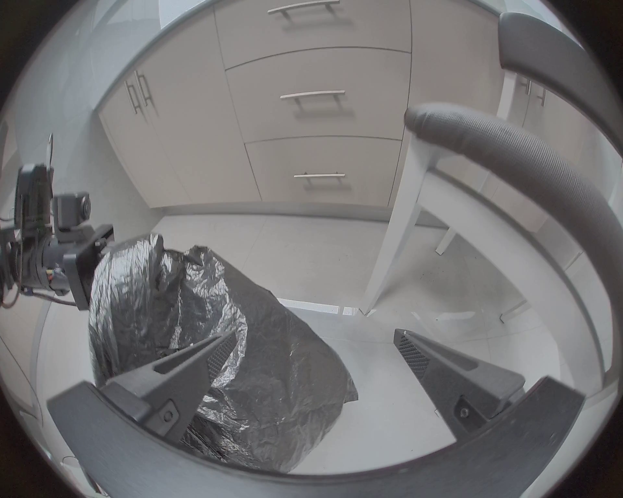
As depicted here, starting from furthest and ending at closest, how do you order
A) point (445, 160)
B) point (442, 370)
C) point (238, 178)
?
point (238, 178)
point (445, 160)
point (442, 370)

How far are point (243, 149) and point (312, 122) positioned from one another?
23.1 cm

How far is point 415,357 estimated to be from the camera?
0.068 metres

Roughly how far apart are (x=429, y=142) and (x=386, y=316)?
42.6 centimetres

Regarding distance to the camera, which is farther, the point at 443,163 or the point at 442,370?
the point at 443,163

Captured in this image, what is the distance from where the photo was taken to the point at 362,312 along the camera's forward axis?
1.394ft

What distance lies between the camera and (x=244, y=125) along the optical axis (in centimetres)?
39.4

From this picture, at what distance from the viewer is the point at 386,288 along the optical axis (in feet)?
1.539

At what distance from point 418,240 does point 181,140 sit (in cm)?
93.8

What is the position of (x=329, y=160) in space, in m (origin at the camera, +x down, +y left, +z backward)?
(-0.256, -0.052, -0.453)

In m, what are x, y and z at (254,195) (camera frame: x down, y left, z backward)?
(-0.200, 0.214, -0.593)

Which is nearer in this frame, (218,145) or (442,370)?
(442,370)

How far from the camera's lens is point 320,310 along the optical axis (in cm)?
44.6

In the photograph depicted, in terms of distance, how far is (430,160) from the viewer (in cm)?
12.5

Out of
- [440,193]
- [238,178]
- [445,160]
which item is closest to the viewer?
[440,193]

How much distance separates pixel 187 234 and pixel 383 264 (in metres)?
0.863

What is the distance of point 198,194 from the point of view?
62.0 centimetres

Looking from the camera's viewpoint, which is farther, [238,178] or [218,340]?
[238,178]

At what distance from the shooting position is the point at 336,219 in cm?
67.9

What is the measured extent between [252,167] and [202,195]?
0.302 m

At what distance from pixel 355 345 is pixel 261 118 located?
644mm

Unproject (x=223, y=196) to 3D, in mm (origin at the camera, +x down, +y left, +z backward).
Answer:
(-215, 358, -617)

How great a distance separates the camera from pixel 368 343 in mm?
376
